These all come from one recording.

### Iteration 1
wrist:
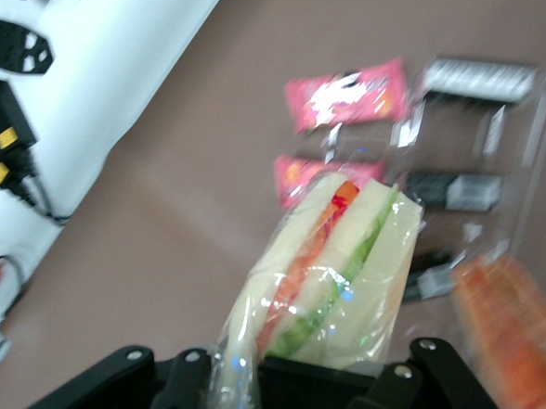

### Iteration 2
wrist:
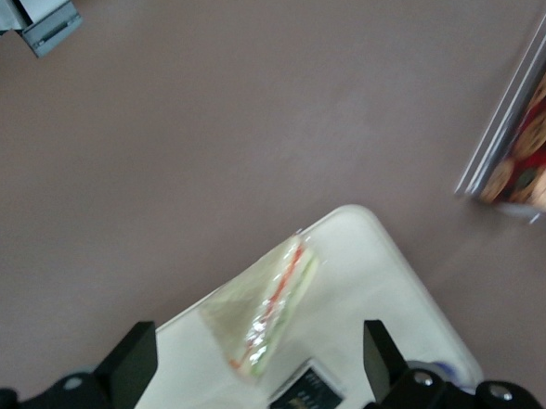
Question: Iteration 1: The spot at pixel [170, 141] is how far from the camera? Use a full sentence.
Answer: The depth of the spot at pixel [170, 141] is 19.9 inches.

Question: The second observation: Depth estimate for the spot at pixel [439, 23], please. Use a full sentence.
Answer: In camera coordinates, the spot at pixel [439, 23] has a depth of 15.7 inches.

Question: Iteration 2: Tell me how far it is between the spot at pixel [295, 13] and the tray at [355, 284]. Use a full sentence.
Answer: The spot at pixel [295, 13] and the tray at [355, 284] are 12.8 inches apart.

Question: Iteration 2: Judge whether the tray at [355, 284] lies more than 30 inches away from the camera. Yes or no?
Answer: no

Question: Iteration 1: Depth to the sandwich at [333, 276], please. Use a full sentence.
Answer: From where the picture was taken, the sandwich at [333, 276] is about 5.4 inches away.

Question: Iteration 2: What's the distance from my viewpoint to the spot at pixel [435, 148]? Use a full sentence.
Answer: The spot at pixel [435, 148] appears at a camera distance of 15.8 inches.

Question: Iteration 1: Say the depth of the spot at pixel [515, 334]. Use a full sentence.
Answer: The range from the camera to the spot at pixel [515, 334] is 8.5 inches.

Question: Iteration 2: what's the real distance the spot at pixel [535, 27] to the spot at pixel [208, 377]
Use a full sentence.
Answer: The spot at pixel [535, 27] and the spot at pixel [208, 377] are 21.8 inches apart.

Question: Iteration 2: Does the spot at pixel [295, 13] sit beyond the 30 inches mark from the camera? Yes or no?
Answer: no

